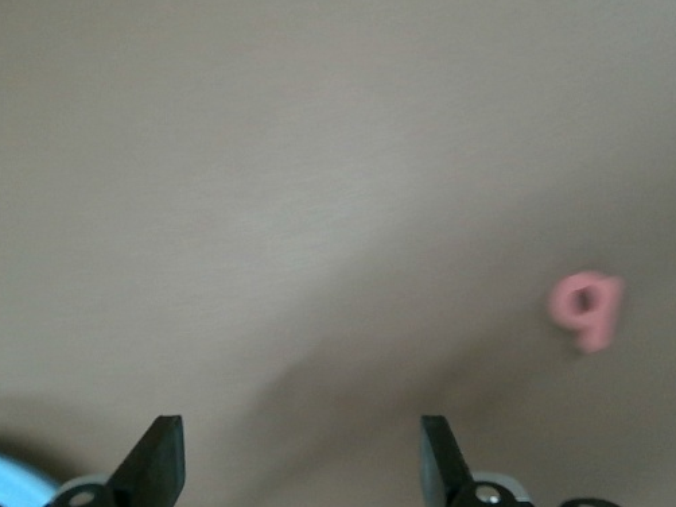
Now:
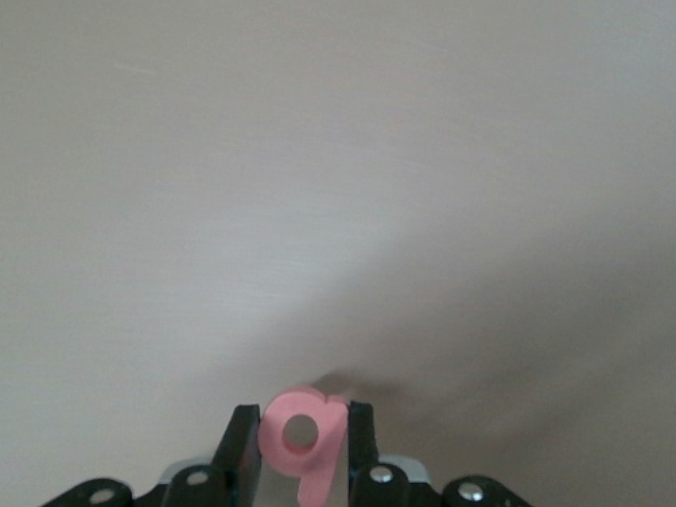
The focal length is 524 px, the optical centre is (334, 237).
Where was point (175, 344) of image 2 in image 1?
[332, 212]
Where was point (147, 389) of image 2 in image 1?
[311, 249]
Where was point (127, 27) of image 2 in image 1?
out of view
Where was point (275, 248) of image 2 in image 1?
[408, 128]
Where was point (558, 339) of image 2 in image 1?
[645, 185]
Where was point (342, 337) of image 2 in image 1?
[470, 196]
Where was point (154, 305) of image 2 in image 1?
[310, 181]
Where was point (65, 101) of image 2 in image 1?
[217, 17]
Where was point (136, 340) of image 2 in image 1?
[298, 211]
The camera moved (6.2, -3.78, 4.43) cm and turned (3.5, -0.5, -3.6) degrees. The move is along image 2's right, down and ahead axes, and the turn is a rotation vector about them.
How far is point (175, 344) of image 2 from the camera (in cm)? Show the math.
Match in image 1: (332, 212)
Lens distortion: small
Corrected for the turn = (332, 212) rotated by (-3.5, 0.5, 3.6) degrees = (337, 244)
Parallax in x = 337 - 175 = 162 px
Pixels from centre = 337 - 334 = 3 px
Depth = (focal length × move right - pixels from centre × move ahead) / parallax = (524 × 6.2 - 3 × 4.43) / 162 = (3248.8 - 13.29) / 162 = 3235.51 / 162 = 20.0 cm
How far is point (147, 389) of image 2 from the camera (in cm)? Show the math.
Match in image 1: (311, 249)
Lens distortion: small
Corrected for the turn = (311, 249) rotated by (-3.5, 0.5, 3.6) degrees = (314, 280)
Parallax in x = 314 - 147 = 167 px
Pixels from centre = 314 - 334 = -20 px
Depth = (focal length × move right - pixels from centre × move ahead) / parallax = (524 × 6.2 - (-20) × 4.43) / 167 = (3248.8 - (-88.6)) / 167 = 3337.4 / 167 = 20.0 cm
